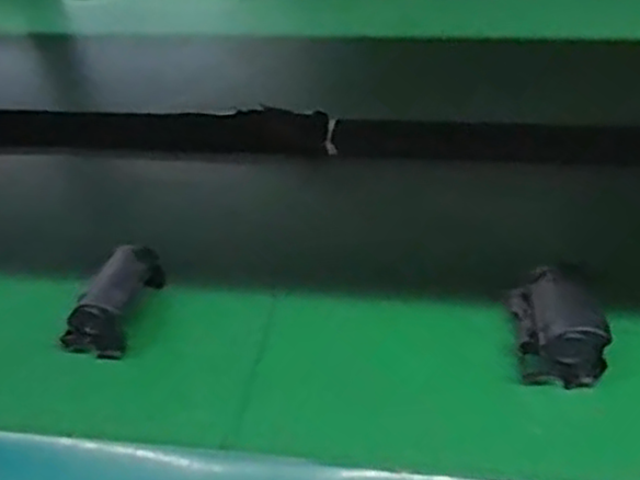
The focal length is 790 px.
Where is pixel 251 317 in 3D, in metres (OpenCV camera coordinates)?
(-0.044, 0.050, 0.514)

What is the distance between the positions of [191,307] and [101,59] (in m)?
0.441

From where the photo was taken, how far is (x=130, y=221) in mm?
700

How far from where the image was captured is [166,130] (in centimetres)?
71.2

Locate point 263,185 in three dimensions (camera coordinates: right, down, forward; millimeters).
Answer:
(-48, -47, 678)

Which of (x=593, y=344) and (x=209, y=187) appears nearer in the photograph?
(x=593, y=344)

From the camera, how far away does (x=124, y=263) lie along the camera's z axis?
0.531 meters

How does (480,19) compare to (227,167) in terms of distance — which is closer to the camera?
(227,167)

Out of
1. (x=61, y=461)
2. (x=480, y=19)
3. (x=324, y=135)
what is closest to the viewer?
(x=61, y=461)

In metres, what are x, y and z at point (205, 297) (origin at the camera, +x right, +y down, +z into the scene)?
(-0.077, 0.039, 0.536)

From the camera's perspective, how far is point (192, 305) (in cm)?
53.4

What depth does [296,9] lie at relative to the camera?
0.910m

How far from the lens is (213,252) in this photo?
70.5cm

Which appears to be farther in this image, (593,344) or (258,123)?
(258,123)

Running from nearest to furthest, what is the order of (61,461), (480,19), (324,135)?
(61,461), (324,135), (480,19)

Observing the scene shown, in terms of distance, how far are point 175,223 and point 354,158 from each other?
168mm

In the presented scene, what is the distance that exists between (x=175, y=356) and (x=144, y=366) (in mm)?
21

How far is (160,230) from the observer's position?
0.697 meters

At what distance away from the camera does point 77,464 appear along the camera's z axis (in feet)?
1.445

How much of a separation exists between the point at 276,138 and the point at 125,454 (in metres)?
0.314

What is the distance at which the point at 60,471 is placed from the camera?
1.444ft

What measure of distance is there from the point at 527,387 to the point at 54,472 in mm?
276

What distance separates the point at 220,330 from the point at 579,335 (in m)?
0.224
